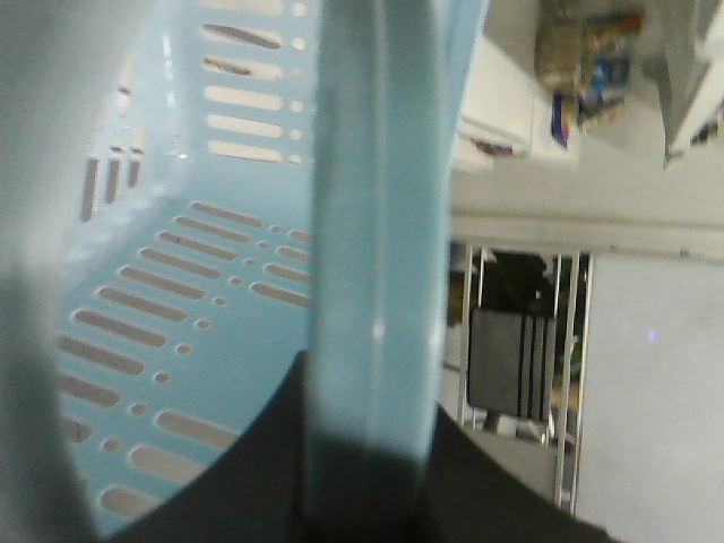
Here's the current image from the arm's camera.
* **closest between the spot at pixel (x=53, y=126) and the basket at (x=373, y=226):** basket at (x=373, y=226)
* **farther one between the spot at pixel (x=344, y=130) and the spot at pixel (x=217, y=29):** spot at pixel (x=217, y=29)
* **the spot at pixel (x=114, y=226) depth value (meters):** 0.295
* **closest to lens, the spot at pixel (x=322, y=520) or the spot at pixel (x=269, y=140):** spot at pixel (x=322, y=520)
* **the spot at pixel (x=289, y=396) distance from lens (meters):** 0.094
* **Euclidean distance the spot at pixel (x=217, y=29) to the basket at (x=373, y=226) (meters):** 0.265
